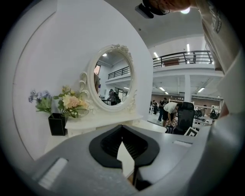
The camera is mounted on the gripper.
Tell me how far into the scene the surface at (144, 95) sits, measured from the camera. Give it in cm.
It's roughly 96.3 cm from the lens.
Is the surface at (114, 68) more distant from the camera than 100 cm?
no
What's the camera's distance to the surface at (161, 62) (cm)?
264.1 cm or so.
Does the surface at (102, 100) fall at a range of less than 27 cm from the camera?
no
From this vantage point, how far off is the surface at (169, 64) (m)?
Close to 2.466 m.
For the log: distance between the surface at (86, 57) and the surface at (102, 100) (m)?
Straight line: 0.392 m.
